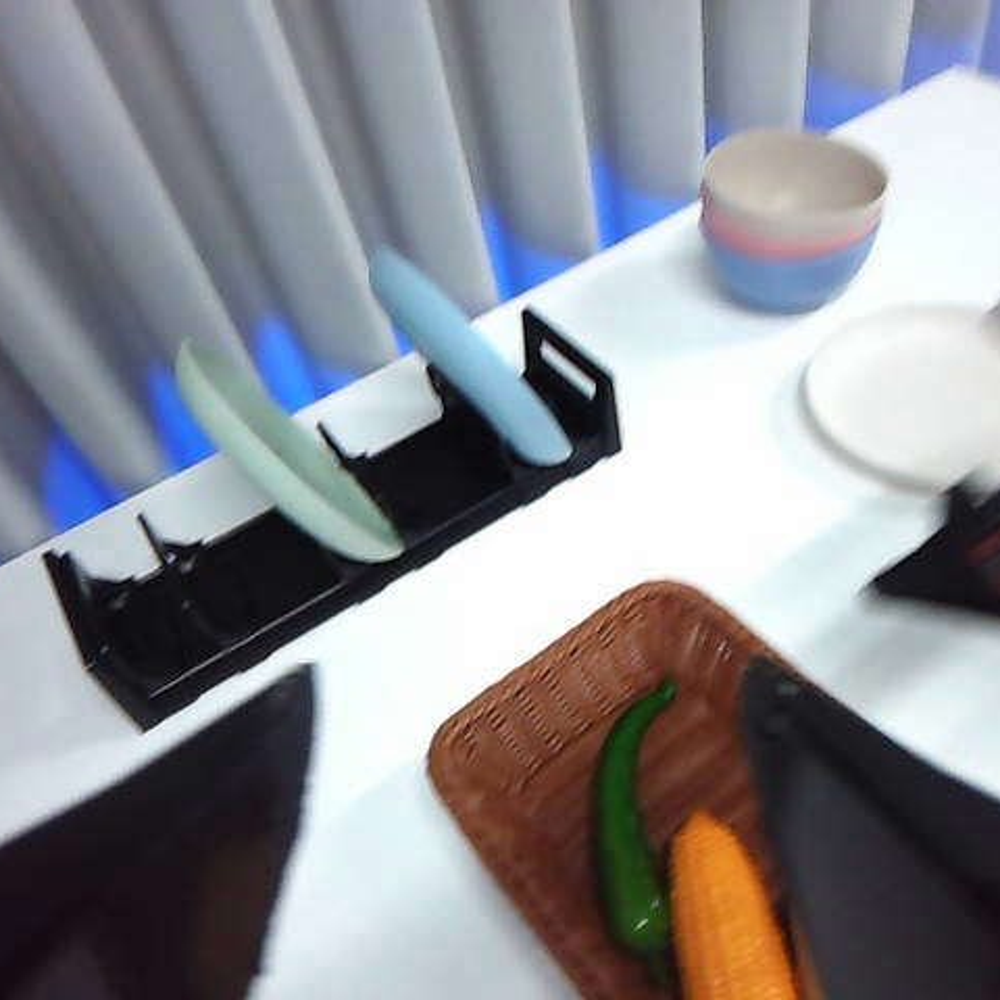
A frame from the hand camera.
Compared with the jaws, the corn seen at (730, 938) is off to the right.
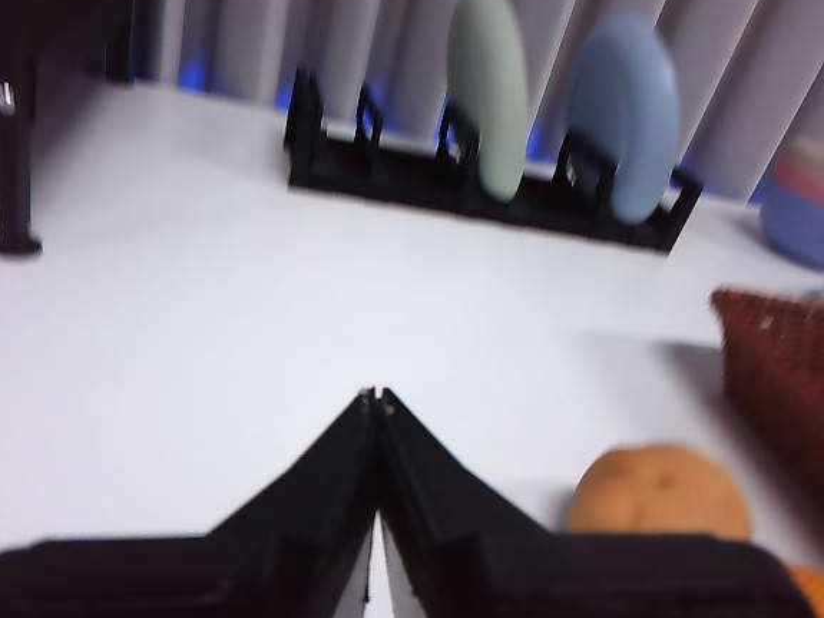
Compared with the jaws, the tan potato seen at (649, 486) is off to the right.
